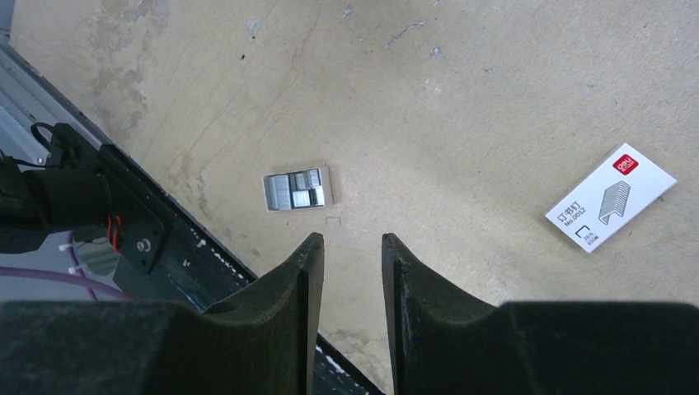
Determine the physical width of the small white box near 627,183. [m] 0.03
